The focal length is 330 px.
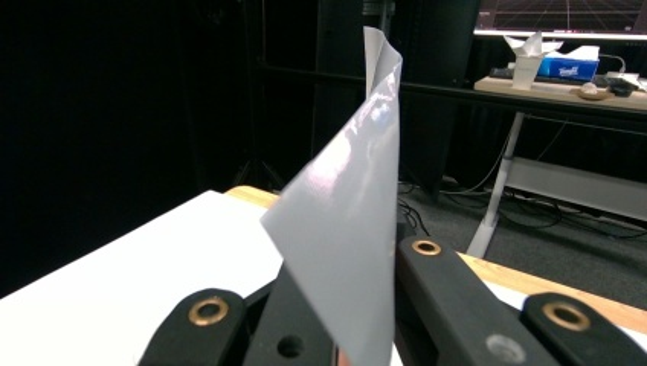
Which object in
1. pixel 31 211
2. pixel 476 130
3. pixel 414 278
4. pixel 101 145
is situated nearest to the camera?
pixel 414 278

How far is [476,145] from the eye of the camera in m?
1.80

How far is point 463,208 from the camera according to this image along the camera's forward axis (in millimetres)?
1828

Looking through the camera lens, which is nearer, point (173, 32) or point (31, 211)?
point (31, 211)

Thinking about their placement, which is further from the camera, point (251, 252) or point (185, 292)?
point (251, 252)

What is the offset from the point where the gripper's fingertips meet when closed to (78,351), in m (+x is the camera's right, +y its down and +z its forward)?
(-0.244, 0.156, 0.205)

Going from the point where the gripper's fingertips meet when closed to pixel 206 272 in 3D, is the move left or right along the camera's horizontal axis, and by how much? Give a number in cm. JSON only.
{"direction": "left", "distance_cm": 15.5}

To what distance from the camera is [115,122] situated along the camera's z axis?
3.203 ft

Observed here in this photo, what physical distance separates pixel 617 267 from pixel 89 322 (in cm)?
183.6

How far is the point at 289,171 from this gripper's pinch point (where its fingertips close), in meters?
1.42

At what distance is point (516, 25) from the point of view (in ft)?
4.12

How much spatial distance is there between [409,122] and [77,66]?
146.0 centimetres

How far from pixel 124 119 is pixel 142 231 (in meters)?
0.66

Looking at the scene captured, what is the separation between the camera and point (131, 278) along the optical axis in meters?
0.41

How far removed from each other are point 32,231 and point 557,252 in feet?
6.31

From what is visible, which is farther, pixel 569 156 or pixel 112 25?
pixel 569 156

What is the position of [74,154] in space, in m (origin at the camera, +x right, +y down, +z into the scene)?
(-0.680, -0.076, 0.899)

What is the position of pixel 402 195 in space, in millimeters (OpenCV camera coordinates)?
(462, 77, 1940)

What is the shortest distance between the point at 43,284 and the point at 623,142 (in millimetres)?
1879

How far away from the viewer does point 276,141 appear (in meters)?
1.50

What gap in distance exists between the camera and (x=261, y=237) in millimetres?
484

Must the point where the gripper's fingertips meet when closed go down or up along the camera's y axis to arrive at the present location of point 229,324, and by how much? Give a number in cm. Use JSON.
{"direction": "down", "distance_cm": 1.8}

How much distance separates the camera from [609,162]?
55.70 inches

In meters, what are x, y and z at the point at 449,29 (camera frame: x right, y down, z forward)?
(0.548, -0.664, 1.430)

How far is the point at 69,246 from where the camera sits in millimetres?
944

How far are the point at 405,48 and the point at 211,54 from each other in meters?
1.04

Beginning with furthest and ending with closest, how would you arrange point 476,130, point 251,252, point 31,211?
point 476,130 > point 31,211 > point 251,252
